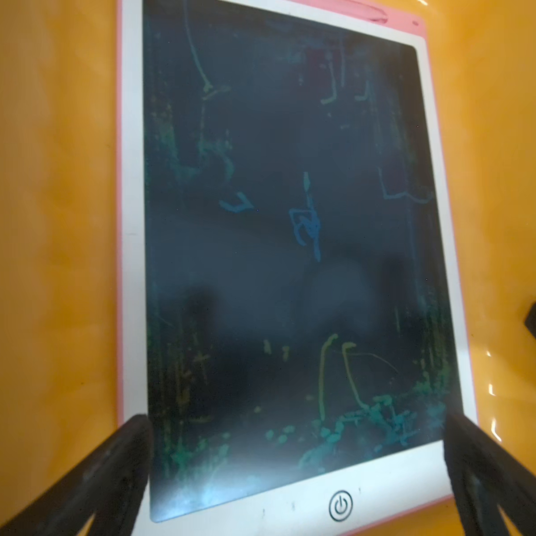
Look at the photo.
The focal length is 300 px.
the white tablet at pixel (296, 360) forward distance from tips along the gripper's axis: 0.050 m
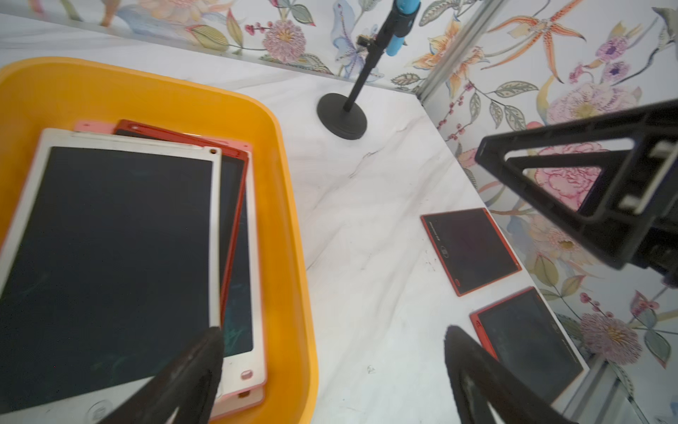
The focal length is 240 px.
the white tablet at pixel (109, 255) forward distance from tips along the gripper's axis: 0.108 m
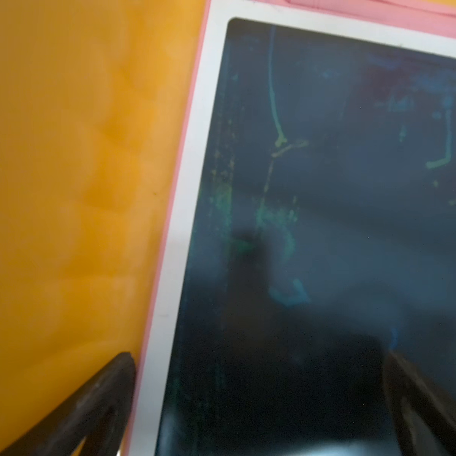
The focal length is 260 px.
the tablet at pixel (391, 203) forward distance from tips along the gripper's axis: 0.033 m
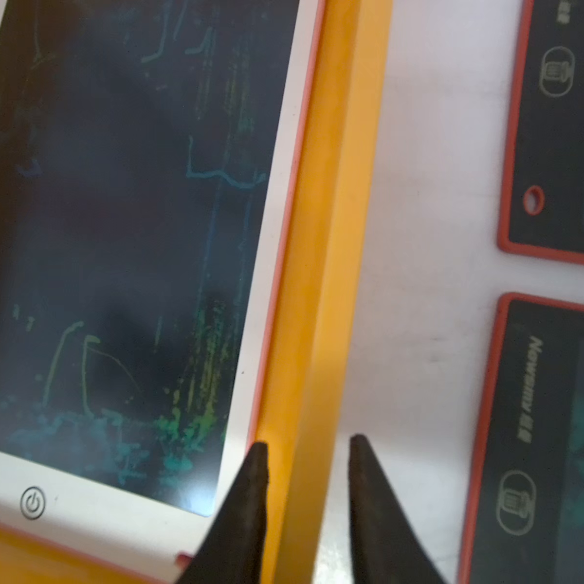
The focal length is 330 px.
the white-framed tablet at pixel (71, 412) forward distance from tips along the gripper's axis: 0.039 m
